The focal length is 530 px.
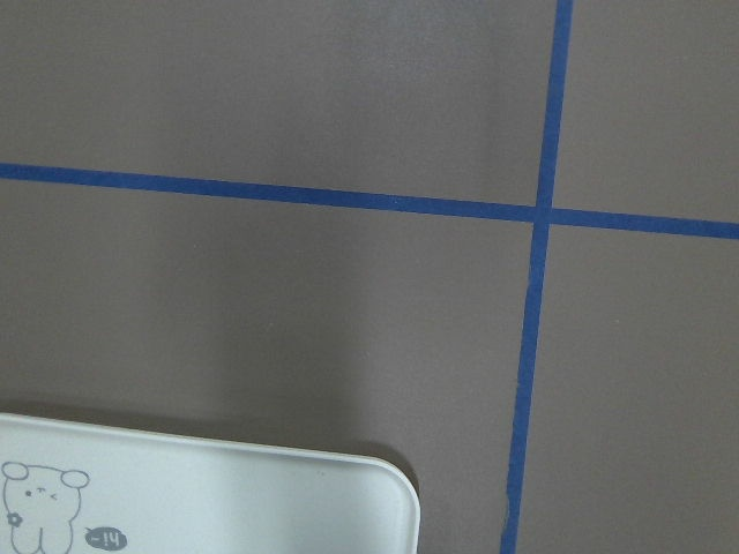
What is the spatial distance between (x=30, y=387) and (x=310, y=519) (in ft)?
0.68

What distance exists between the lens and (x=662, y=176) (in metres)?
0.33

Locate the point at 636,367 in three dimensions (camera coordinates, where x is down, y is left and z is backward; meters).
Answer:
(0.059, -0.170, -0.338)

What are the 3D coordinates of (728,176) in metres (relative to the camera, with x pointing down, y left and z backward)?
(-0.062, -0.222, -0.329)

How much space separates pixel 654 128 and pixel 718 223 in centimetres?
7.2

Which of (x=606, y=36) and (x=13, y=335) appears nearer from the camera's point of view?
(x=606, y=36)

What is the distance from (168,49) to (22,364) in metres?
0.23

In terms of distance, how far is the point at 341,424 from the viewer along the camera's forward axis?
0.35m

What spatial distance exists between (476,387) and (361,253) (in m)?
0.11

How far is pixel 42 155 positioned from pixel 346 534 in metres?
0.32

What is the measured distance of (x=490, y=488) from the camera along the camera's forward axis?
0.35m

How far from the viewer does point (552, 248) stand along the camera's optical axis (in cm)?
33.6

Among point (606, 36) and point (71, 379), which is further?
point (71, 379)

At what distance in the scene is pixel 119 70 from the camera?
341 mm

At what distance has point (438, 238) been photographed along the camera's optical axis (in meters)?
0.34

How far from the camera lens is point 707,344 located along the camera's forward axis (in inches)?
13.20

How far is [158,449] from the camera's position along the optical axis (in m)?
0.35

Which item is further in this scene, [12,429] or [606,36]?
[12,429]

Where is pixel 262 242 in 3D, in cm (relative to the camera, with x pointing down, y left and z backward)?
(-2.1, 6.9, -34.3)

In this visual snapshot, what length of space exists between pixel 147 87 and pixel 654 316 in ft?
1.16

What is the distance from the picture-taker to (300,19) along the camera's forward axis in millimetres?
335
